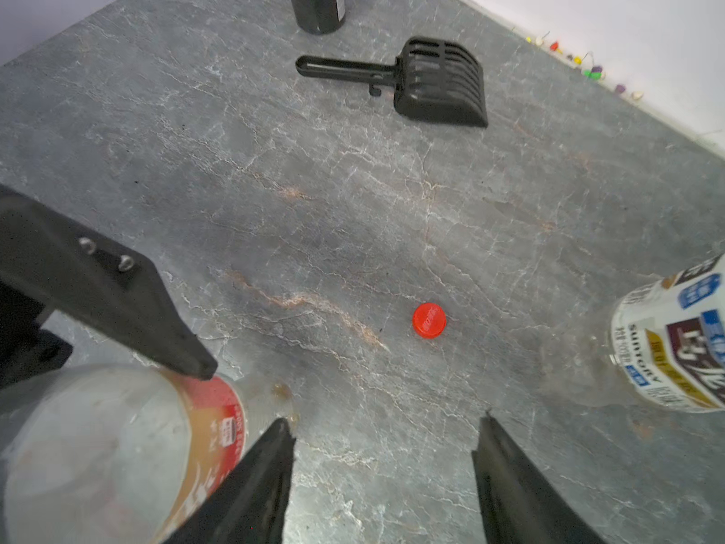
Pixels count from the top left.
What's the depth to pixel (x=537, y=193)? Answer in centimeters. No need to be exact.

31 cm

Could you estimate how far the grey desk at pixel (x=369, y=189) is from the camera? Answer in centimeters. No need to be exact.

33 cm

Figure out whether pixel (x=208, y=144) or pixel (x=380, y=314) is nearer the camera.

pixel (x=380, y=314)

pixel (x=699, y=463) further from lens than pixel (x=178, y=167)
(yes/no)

no

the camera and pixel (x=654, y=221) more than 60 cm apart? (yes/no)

no

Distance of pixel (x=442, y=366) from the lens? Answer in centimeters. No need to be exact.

27 cm

